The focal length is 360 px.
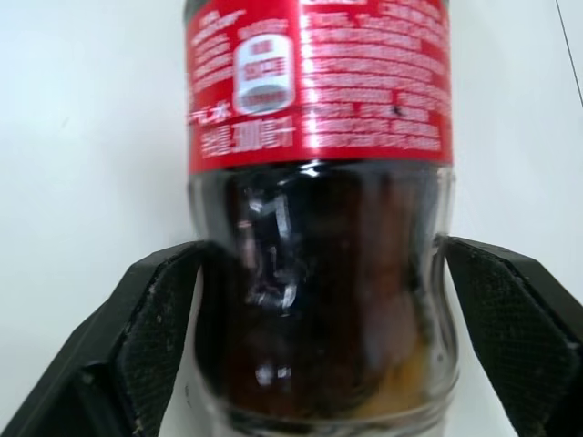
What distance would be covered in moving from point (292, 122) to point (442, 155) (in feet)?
0.114

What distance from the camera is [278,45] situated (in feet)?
0.234

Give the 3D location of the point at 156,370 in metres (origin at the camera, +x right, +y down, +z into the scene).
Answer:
(-0.026, 0.029, 0.069)

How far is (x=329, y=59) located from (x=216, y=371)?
0.071 meters

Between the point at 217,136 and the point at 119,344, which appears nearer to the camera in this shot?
the point at 119,344

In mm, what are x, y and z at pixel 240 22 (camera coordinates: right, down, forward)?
(-10, -41, 74)

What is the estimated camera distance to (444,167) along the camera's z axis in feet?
0.267

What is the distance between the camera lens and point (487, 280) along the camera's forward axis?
78mm

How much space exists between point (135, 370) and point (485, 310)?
7.3cm

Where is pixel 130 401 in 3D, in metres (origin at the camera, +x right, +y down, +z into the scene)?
(-0.027, 0.031, 0.061)

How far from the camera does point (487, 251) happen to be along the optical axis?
0.080m

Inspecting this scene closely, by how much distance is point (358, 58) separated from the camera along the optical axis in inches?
2.78

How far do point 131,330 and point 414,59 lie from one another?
7.6cm

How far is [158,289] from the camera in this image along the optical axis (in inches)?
2.76

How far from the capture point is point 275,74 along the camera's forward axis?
0.236ft

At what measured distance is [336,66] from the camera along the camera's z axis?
0.231 feet

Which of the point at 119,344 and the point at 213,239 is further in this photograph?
the point at 213,239

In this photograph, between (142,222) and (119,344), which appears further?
(142,222)

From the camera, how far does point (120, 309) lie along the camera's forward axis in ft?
0.208

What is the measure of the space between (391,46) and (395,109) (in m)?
0.013

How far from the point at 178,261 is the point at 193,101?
0.120 ft
